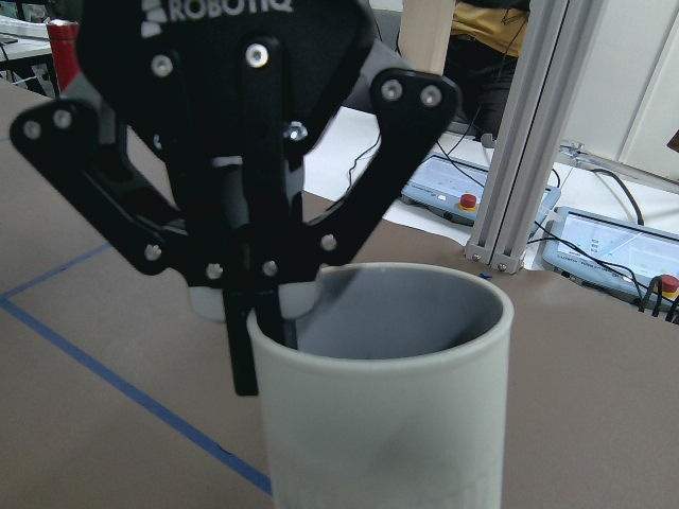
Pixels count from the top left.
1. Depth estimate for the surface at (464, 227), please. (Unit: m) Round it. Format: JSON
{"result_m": 0.90}
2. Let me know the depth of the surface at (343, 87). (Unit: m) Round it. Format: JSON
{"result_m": 0.13}
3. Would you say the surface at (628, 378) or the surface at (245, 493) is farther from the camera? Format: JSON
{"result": "surface at (628, 378)"}
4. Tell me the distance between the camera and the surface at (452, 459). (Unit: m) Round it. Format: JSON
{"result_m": 0.14}
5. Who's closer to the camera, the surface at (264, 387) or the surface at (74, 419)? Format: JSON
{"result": "surface at (264, 387)"}
